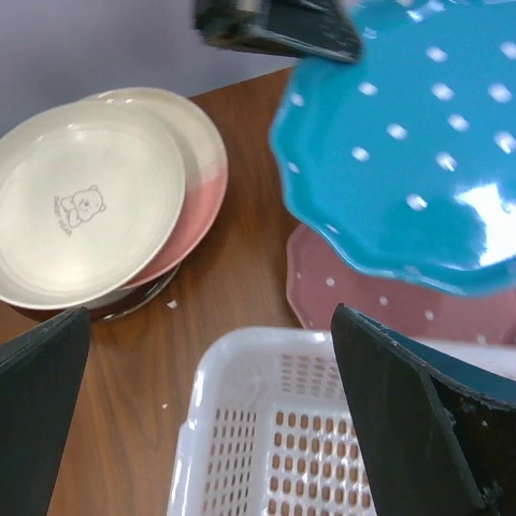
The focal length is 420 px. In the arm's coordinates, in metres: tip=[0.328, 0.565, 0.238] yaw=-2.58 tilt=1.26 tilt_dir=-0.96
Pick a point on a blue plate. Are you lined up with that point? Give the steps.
Blue plate: pixel (412, 151)
Going straight down, the gripper lands at: (241, 366)
Error right in the image ≈ 0.105 m
Error up in the image ≈ 0.108 m
Image right, in the arm's axes = (cos(yaw), sin(yaw)) = (cos(-2.58), sin(-2.58)) = (-0.846, -0.533)
Image up, in the arm's axes = (-sin(yaw), cos(yaw)) = (0.533, -0.846)
Move = error right × image right + error up × image up = 0.105 × (-0.846, -0.533) + 0.108 × (0.533, -0.846) = (-0.031, -0.147) m
Target = tip + move = (0.328, 0.565) + (-0.031, -0.147) = (0.297, 0.418) m
Length of the move = √((-0.031)² + (-0.147)²) = 0.150 m
Lined up (within 0.02 m)? 0.150 ≥ 0.02, so no
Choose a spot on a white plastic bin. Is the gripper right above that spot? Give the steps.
White plastic bin: pixel (268, 445)
Going straight down, the gripper lands at: (241, 366)
Error right in the image ≈ 0.012 m
Error up in the image ≈ -0.047 m
Image right, in the arm's axes = (cos(yaw), sin(yaw)) = (cos(-2.58), sin(-2.58)) = (-0.846, -0.533)
Image up, in the arm's axes = (-sin(yaw), cos(yaw)) = (0.533, -0.846)
Move = error right × image right + error up × image up = 0.012 × (-0.846, -0.533) + (-0.047) × (0.533, -0.846) = (-0.035, 0.033) m
Target = tip + move = (0.328, 0.565) + (-0.035, 0.033) = (0.293, 0.598) m
Length of the move = √((-0.035)² + 0.033²) = 0.048 m
Lined up (within 0.02 m)? 0.048 ≥ 0.02, so no
